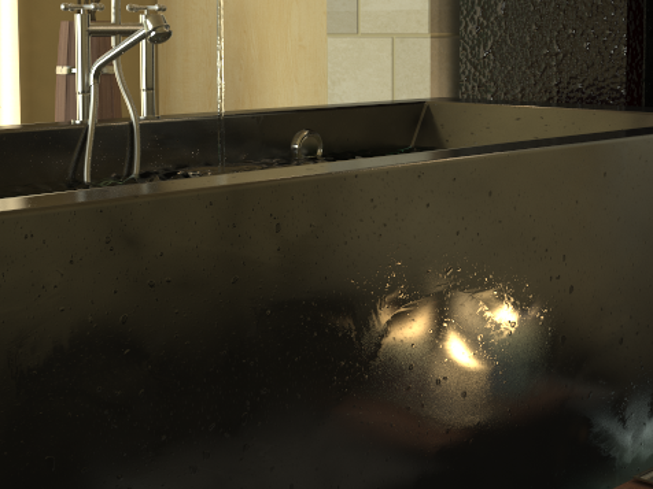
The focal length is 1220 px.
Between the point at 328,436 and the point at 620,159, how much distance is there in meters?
0.79

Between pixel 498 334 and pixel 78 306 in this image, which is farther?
pixel 498 334

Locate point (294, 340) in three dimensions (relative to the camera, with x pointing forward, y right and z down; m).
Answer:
(1.62, -0.04, 0.12)

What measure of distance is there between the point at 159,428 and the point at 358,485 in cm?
38

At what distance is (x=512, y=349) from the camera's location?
1.96 meters

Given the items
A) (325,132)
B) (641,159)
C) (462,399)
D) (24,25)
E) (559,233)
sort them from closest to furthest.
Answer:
(462,399) → (559,233) → (641,159) → (325,132) → (24,25)

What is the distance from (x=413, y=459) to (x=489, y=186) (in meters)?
0.42

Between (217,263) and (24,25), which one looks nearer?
(217,263)

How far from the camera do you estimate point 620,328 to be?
218cm

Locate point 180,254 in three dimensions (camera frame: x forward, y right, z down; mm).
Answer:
(1467, -175, 11)

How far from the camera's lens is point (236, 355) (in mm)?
1551

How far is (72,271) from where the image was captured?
1364 millimetres

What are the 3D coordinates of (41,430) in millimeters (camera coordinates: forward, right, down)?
(1364, -312, 203)

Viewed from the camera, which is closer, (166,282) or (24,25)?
(166,282)

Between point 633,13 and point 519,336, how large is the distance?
5.26ft

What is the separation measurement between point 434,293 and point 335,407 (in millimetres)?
241

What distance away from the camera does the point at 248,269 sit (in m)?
1.55

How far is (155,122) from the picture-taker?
261 centimetres

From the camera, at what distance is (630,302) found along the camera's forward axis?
2197mm

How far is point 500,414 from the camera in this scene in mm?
1957

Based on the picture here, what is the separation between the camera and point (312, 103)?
463 cm

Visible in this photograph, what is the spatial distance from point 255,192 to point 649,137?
94 centimetres

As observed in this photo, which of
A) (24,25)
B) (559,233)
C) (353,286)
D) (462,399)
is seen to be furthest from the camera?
(24,25)
